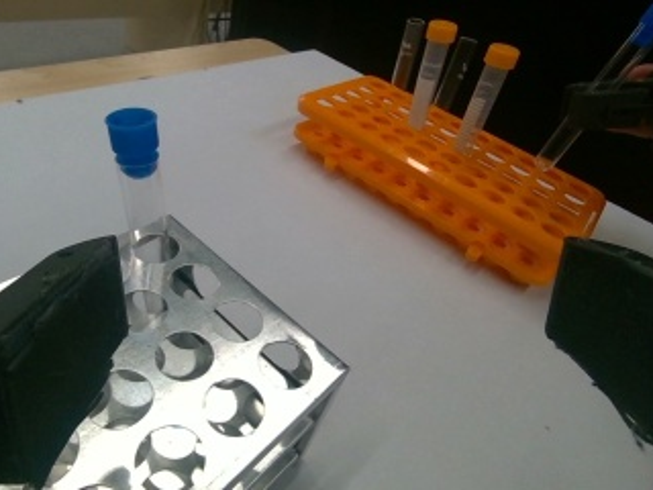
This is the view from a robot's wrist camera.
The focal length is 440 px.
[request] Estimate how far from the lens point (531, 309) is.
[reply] approx. 32.4 cm
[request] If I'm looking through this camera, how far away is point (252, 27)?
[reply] approx. 138.5 cm
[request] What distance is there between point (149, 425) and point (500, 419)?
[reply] approx. 19.7 cm
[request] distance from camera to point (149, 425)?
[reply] approx. 12.1 cm
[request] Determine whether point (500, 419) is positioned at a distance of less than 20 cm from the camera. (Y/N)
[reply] N
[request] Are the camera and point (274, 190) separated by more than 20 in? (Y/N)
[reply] N
